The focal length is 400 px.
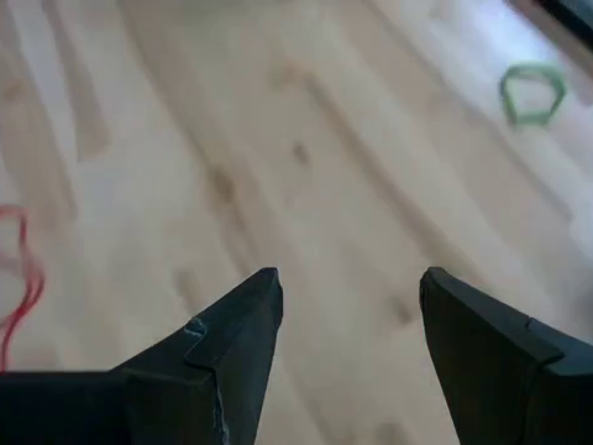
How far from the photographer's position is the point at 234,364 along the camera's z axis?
2.57 inches

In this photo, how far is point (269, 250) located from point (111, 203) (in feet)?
0.43

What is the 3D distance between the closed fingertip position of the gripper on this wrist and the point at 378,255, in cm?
18.1

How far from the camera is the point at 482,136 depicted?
1.039 feet

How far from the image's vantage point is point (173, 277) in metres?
0.29

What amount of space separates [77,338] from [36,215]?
106 mm

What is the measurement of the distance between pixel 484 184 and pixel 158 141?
0.26 metres

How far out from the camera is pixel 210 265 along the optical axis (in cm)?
29.1

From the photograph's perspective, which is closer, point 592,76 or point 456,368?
point 456,368

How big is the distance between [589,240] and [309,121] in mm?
229

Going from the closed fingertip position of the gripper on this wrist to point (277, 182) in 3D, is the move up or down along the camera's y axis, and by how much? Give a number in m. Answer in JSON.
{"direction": "up", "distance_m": 0.049}

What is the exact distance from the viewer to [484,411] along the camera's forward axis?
2.91 inches

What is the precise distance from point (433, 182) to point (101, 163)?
0.866 feet

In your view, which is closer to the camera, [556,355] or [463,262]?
[556,355]

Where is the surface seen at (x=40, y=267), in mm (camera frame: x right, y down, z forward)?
(-185, 33, 301)

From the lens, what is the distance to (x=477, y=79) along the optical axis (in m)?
0.34

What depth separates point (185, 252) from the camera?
29.7 cm

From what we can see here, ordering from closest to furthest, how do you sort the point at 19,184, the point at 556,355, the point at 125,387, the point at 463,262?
1. the point at 125,387
2. the point at 556,355
3. the point at 463,262
4. the point at 19,184

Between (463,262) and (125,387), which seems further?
(463,262)

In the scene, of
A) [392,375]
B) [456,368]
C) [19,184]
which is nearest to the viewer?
[456,368]

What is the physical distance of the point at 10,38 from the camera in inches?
15.71

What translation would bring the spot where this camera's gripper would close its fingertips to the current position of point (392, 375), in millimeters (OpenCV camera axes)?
(44, 79, 143)

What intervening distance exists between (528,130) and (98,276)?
34.9 centimetres

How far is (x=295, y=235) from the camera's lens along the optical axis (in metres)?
0.29

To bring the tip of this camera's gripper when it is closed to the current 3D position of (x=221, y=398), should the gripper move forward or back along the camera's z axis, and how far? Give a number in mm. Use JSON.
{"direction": "back", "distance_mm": 48}

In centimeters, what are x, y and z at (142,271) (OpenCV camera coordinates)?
(-10.9, 3.5, 29.4)

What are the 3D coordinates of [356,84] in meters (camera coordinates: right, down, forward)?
(0.052, -0.120, 0.347)
